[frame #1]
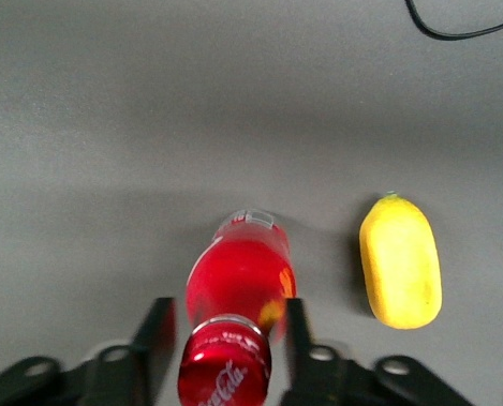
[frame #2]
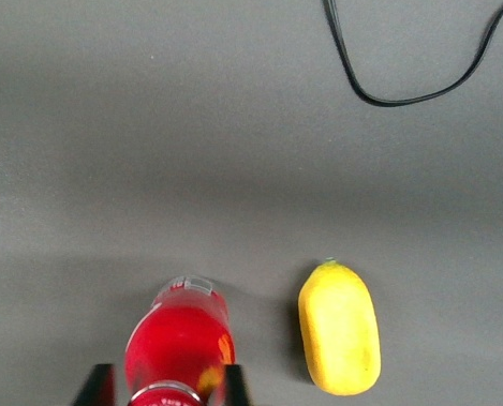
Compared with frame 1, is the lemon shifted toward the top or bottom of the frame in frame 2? bottom
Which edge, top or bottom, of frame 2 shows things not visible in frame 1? top
